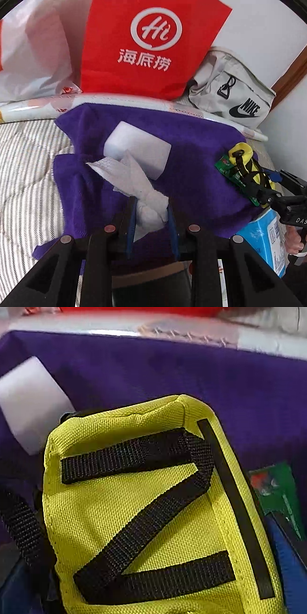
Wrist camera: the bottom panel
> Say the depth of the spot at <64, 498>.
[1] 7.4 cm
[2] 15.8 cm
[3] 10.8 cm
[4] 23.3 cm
3
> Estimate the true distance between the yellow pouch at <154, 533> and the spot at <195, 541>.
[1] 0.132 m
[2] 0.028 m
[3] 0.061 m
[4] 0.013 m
4
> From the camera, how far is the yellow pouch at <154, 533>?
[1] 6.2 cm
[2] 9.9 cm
2
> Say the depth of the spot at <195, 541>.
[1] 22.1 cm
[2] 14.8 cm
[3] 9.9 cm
3
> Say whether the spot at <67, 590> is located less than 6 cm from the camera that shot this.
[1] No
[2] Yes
1
